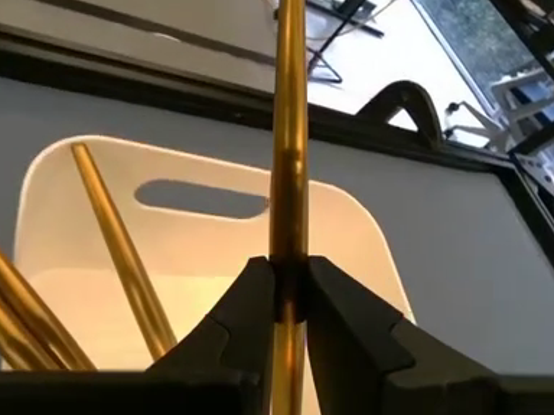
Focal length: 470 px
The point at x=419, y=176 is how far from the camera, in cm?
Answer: 43.0 cm
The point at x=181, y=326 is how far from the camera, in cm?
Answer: 20.9 cm
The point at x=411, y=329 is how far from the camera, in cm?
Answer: 7.3 cm
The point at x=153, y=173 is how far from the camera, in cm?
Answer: 16.0 cm
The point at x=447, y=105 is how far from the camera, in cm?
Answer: 311.1 cm
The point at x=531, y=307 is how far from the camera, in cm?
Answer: 41.5 cm
